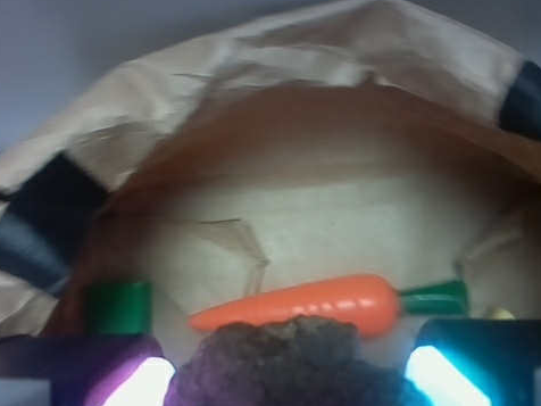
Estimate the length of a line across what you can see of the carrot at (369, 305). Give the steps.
Actual size: about 12.3 cm
Opposite edges: (216, 305), (465, 305)
Apparent size = 465 - 216 = 249 px
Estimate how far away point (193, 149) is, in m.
0.189
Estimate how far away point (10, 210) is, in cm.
10.6
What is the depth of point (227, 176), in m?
0.197
